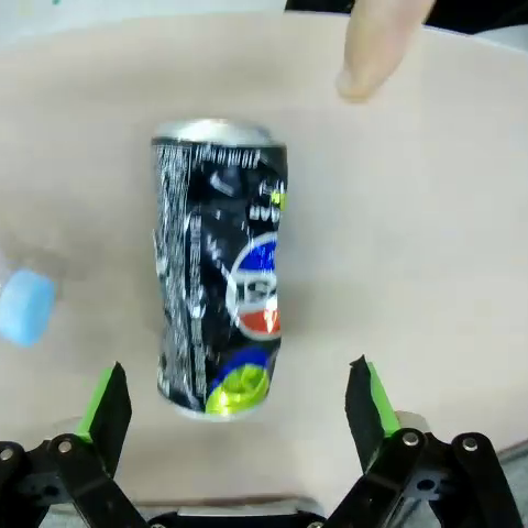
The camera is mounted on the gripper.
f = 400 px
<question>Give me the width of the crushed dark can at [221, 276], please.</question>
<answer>4.6 centimetres</answer>
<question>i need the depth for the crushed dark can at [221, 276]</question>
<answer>14.2 centimetres</answer>
